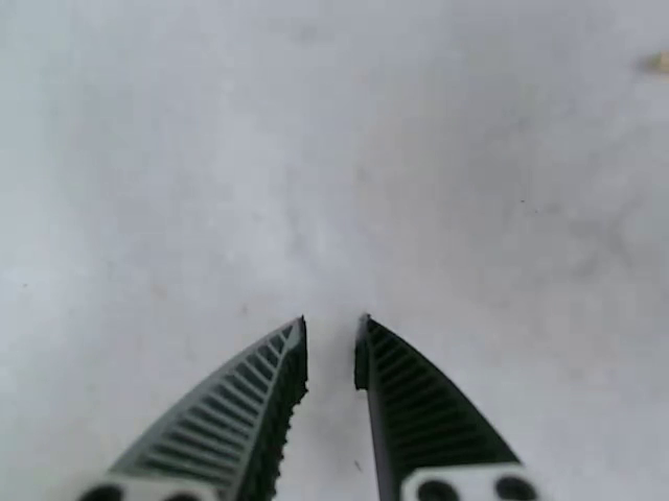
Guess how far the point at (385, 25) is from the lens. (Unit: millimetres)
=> 150
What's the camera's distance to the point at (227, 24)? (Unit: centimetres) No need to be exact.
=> 17
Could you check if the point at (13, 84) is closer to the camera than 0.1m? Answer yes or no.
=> No.
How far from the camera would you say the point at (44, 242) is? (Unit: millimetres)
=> 186
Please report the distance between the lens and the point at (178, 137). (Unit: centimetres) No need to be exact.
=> 17
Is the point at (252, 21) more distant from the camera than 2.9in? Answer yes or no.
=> Yes.
